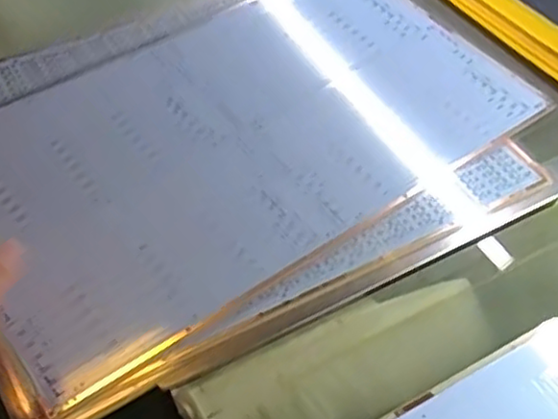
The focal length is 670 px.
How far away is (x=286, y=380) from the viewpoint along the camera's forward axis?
1.411 feet

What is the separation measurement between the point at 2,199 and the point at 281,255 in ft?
0.705

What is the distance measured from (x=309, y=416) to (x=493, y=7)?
0.463m

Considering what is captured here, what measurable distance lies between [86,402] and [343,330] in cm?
17.6

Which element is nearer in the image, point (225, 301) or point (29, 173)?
point (225, 301)

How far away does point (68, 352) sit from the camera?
421 mm

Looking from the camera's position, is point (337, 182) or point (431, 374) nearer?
point (431, 374)

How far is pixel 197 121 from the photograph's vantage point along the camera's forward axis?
0.563 m

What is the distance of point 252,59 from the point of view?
61.9cm

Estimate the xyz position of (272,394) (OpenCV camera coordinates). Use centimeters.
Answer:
(-0.5, 11.9, 42.2)

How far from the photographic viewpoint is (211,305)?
452 millimetres

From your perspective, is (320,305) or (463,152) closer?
(320,305)

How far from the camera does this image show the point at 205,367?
42.6cm

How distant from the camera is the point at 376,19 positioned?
66.8 cm

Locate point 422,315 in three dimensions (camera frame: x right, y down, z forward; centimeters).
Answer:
(9.9, 7.5, 47.0)

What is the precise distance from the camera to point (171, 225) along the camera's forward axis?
491 millimetres

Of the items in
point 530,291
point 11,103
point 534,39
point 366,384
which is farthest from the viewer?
point 534,39

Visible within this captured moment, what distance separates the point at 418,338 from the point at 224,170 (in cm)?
19.4

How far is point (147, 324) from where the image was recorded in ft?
1.439

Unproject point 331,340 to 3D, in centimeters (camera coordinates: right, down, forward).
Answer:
(3.5, 9.0, 45.2)

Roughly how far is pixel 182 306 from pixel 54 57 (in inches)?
11.18

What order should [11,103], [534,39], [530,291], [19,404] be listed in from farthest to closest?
[534,39], [11,103], [530,291], [19,404]

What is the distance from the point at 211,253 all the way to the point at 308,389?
120 millimetres
